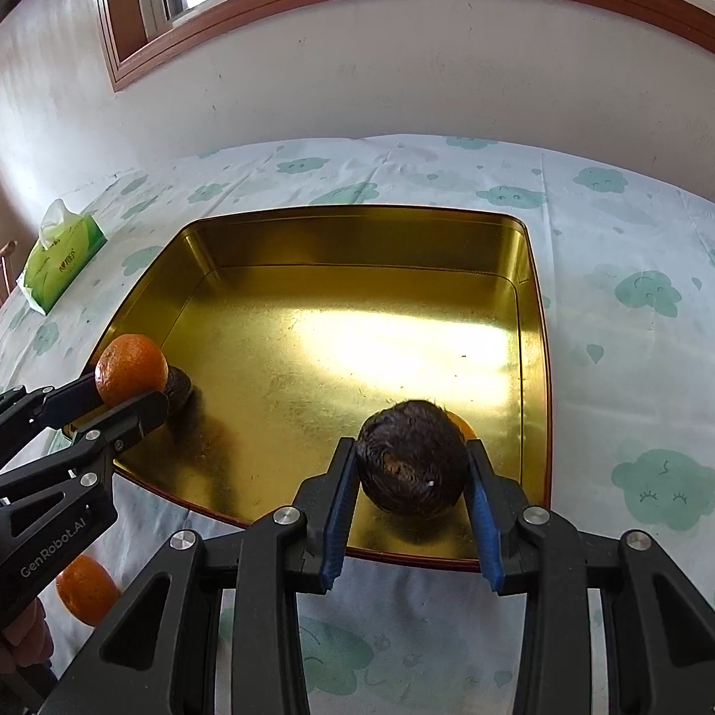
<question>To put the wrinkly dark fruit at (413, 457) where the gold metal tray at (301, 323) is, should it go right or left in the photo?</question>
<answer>left</answer>
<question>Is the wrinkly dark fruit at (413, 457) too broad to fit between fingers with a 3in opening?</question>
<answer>nope</answer>
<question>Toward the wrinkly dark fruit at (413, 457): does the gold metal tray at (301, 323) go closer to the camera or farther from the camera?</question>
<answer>closer</answer>
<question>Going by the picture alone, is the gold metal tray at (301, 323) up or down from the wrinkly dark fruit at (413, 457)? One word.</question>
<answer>up</answer>
